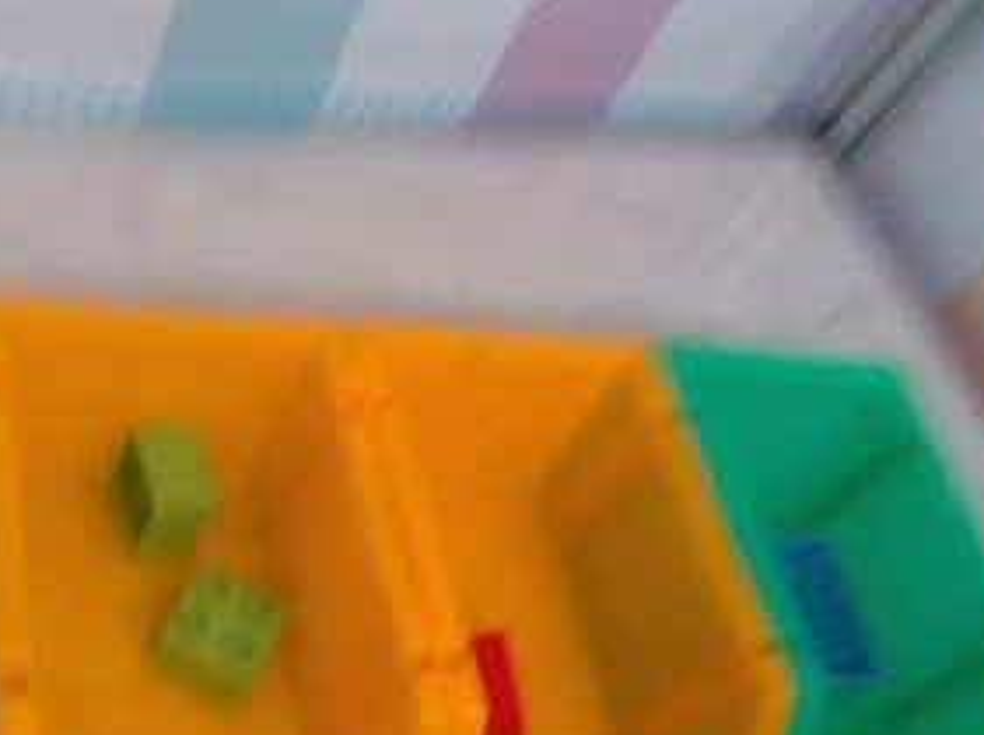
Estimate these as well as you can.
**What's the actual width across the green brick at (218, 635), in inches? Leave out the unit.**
1.3

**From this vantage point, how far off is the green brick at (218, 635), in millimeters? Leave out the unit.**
429

